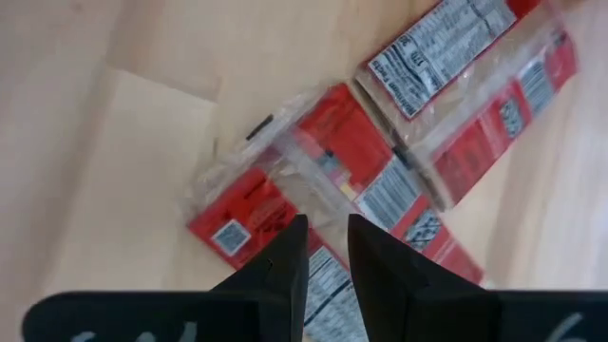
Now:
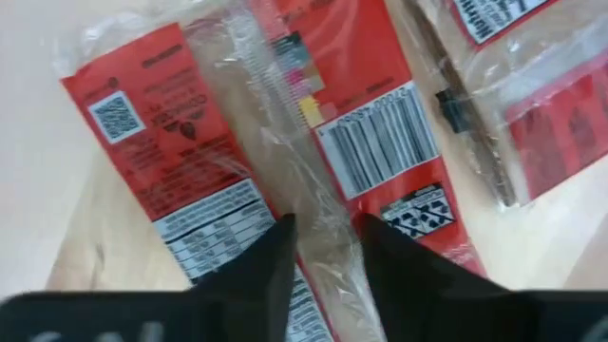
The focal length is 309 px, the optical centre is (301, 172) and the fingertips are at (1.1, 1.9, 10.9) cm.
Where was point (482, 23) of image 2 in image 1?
[409, 106]
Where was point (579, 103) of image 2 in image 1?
[467, 145]
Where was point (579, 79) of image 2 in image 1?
[464, 131]
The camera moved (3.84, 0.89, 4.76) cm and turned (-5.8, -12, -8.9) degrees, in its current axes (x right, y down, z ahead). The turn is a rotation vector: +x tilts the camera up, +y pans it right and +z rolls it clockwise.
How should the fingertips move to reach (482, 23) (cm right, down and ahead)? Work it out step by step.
Match in image 1: (409, 106)
Lens distortion: small
Corrected for the turn = (409, 106) rotated by (5.8, 12, 8.9) degrees = (506, 89)
Disparity in y = 89 - 23 = 66 px
Pixels from centre = 89 - 172 = -83 px
Depth = (focal length × move down - pixels from centre × move ahead) / disparity = (309 × 0.89 - (-83) × 4.76) / 66 = (275.01 - (-395.08)) / 66 = 670.09 / 66 = 10.2 cm
Right of the camera = (x - centre x) × depth / focal length = (482 - 301) × 10.2 / 309 = 6.0 cm
Down from the camera = (y - centre y) × depth / focal length = (23 - 172) × 10.2 / 309 = -4.9 cm
From the fingertips = (right, down, depth) - fingertips = (6.0, -4.9, 10.2) - (1.1, 1.9, 10.9) = (4.9, -6.8, -0.7) cm
Between the fingers? no
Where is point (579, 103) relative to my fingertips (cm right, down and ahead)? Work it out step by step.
Match in image 1: (467, 145)
Lens distortion: small
Corrected for the turn = (467, 145) rotated by (5.8, 12, 8.9) degrees = (570, 143)
Disparity in y = 143 - 103 = 40 px
Pixels from centre = 143 - 172 = -29 px
Depth = (focal length × move down - pixels from centre × move ahead) / disparity = (309 × 0.89 - (-29) × 4.76) / 40 = (275.01 - (-138.04)) / 40 = 413.05 / 40 = 10.3 cm
Right of the camera = (x - centre x) × depth / focal length = (579 - 301) × 10.3 / 309 = 9.3 cm
Down from the camera = (y - centre y) × depth / focal length = (103 - 172) × 10.3 / 309 = -2.3 cm
From the fingertips = (right, down, depth) - fingertips = (9.3, -2.3, 10.3) - (1.1, 1.9, 10.9) = (8.2, -4.2, -0.6) cm
Between the fingers? no
